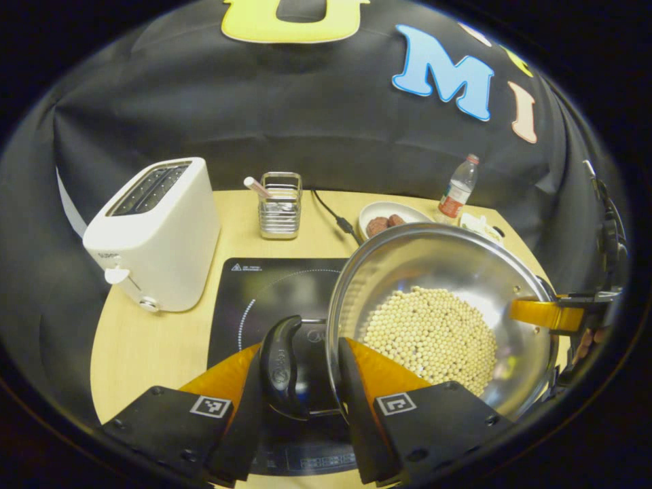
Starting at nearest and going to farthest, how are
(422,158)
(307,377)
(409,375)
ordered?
(409,375)
(307,377)
(422,158)

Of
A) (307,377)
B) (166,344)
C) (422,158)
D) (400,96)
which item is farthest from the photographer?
(422,158)

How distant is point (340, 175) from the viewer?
561mm

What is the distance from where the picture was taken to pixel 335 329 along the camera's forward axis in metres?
0.132

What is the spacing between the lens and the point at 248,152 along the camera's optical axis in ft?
1.484

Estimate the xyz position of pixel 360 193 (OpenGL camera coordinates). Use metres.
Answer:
(0.102, 0.168, -0.609)

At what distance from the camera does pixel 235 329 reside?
221 millimetres

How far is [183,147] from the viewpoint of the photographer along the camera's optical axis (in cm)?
38.6

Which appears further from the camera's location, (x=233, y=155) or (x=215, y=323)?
(x=233, y=155)

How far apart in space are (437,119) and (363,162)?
0.273m

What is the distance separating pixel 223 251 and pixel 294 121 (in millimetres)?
357

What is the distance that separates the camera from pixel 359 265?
0.181m

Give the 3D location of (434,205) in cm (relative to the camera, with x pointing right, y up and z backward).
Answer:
(35.1, 14.0, -62.8)

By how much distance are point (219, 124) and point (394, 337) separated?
54.2 centimetres

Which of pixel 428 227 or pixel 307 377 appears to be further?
pixel 428 227

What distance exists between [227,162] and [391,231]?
1.459ft

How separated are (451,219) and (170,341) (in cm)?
68.6

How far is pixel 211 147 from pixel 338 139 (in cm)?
30.6

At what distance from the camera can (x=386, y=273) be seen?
0.742 feet

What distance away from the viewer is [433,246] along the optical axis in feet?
0.779

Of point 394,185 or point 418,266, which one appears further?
point 394,185

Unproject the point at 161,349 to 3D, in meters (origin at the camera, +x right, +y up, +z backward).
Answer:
(-0.226, -0.171, -0.206)

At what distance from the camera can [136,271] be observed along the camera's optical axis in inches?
6.52
